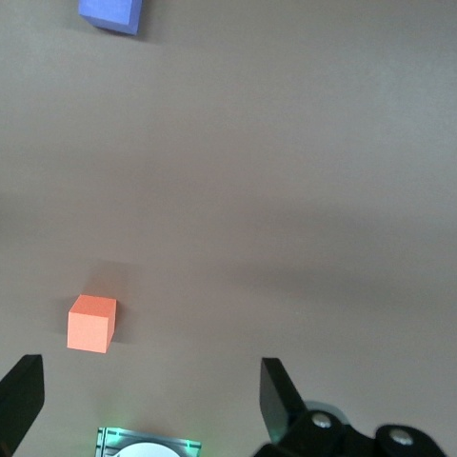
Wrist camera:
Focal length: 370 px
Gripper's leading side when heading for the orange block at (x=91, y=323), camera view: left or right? left
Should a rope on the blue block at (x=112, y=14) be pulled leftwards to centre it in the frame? no
